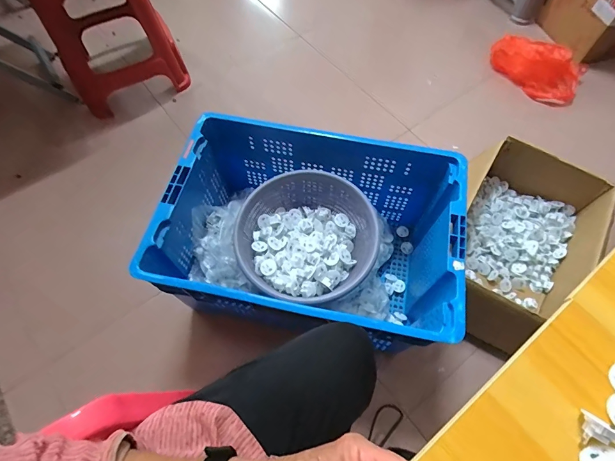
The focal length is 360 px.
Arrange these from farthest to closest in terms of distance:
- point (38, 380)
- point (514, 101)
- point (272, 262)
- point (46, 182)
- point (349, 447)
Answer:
point (514, 101)
point (46, 182)
point (38, 380)
point (272, 262)
point (349, 447)

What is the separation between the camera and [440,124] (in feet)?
3.900

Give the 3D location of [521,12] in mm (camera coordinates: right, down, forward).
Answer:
(852, -866, 1406)

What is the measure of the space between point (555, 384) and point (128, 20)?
1.669 m

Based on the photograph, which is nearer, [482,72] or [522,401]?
[522,401]

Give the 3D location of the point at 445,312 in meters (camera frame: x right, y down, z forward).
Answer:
(0.237, 0.140, 0.607)

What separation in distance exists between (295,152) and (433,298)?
447 mm

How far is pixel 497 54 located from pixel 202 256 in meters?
1.237

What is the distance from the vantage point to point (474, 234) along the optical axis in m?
0.959

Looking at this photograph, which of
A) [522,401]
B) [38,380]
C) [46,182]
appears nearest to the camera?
[522,401]

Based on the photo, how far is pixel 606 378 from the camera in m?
0.329

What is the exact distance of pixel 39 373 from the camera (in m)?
0.866

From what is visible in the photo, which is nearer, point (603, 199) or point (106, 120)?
point (603, 199)

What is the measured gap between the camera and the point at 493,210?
98.1 cm

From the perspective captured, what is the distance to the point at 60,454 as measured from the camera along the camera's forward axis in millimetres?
296

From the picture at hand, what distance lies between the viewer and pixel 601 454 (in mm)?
293

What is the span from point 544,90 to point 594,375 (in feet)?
4.036

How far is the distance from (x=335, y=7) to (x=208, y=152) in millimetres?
1464

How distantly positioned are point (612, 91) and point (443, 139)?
0.706 m

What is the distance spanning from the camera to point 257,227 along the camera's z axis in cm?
78.9

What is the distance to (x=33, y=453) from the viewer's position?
0.296 m

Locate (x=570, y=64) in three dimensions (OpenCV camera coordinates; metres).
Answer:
(0.898, -0.565, 1.205)

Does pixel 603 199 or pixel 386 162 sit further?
pixel 603 199
